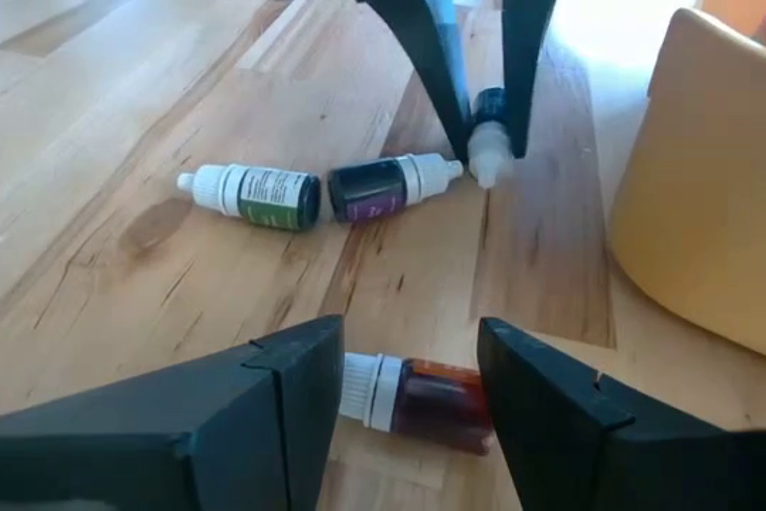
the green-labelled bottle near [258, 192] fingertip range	73 millimetres
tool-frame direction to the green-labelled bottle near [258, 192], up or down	up
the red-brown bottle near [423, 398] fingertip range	14 millimetres
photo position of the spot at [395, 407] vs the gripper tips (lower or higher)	lower
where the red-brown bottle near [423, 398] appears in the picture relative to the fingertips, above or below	below
